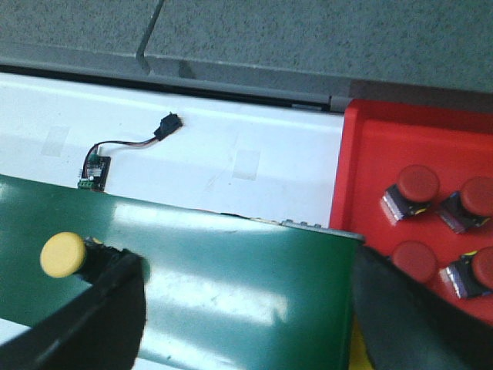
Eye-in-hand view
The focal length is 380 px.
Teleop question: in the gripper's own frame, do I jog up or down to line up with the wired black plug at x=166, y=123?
Down
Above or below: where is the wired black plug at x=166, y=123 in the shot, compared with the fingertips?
Above
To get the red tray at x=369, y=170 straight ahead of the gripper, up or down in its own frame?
Down
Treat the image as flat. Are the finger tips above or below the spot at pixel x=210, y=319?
Above
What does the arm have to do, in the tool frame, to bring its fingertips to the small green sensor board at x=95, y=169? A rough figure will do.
Left by 20 centimeters; down by 10 centimeters; forward by 37 centimeters
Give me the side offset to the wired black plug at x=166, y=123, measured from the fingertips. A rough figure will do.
Left by 11 centimeters
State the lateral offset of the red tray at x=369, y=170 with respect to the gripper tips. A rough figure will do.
Right by 14 centimeters
